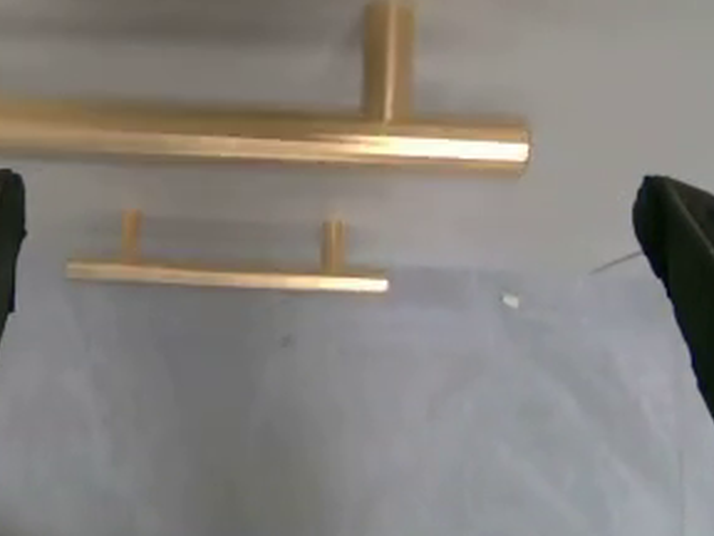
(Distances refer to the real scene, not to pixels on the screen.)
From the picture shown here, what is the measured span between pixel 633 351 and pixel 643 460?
74mm

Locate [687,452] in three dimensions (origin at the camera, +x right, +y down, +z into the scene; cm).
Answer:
(22.6, 12.6, 59.1)

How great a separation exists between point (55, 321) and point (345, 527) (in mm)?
249

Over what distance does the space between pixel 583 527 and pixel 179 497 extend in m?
0.273

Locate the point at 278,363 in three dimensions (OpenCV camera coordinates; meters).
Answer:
(-0.055, 0.067, 0.576)

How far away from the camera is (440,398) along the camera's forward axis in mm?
581

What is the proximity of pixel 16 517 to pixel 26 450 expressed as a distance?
0.045m

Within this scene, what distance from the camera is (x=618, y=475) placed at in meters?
0.583

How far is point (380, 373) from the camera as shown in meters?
0.580

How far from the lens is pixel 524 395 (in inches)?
23.08

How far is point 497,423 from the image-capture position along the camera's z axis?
58.2 centimetres

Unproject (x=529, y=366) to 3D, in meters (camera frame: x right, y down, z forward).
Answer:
(0.120, 0.068, 0.590)

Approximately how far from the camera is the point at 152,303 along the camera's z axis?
1.902ft

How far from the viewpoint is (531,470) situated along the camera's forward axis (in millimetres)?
578

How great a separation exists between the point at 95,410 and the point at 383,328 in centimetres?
21.0

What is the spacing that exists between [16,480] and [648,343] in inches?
17.85

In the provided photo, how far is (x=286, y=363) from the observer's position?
57.6 cm

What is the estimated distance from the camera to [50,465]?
0.556 meters
